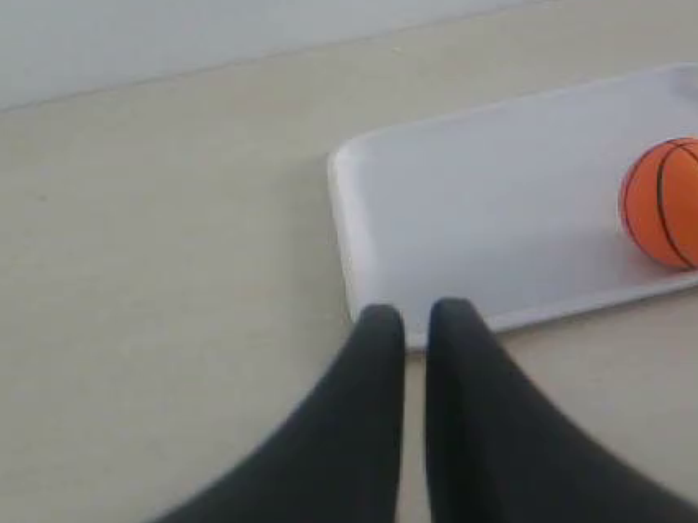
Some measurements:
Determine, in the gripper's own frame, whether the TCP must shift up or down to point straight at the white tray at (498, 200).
Down
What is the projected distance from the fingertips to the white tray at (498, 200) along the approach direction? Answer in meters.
Approx. 0.326 m
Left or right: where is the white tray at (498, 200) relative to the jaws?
Right
